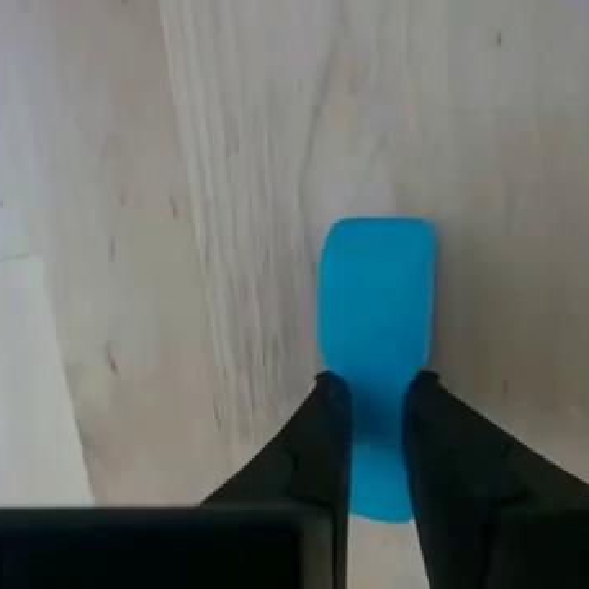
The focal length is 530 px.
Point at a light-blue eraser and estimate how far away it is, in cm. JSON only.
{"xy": [377, 254], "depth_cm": 8.8}
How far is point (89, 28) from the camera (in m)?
0.107
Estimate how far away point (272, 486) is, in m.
0.063
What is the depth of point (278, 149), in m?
0.099
